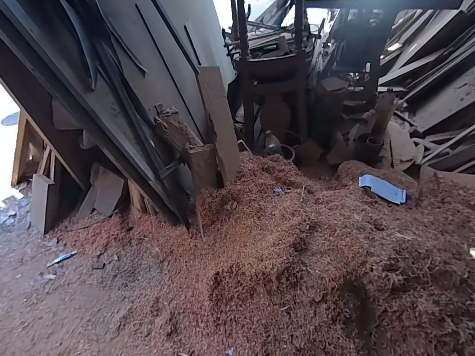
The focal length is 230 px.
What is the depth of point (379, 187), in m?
1.073
